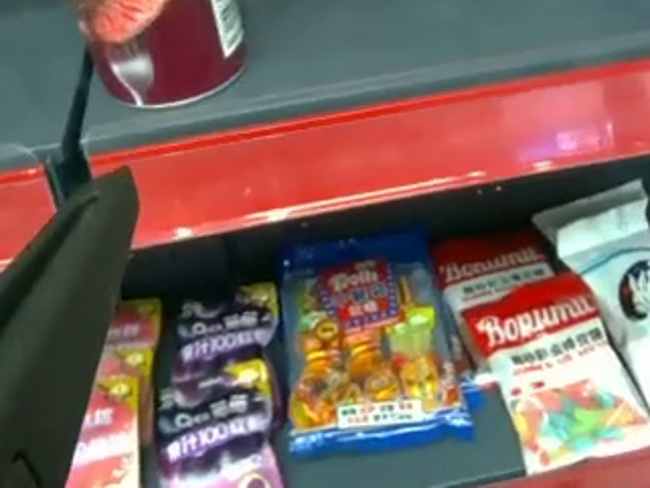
Input: How far away does the point at <15, 51> sit from the point where this was shot? Spell it out.
Output: Thirty-three centimetres.
Input: How far is the point at <379, 436> from me, looking through this camera? Spell it out.
Output: Fifty-eight centimetres.
Input: Determine whether the point at <152, 262> is located at a distance greater than 50 centimetres from the camera. (yes/no)
Output: Yes.
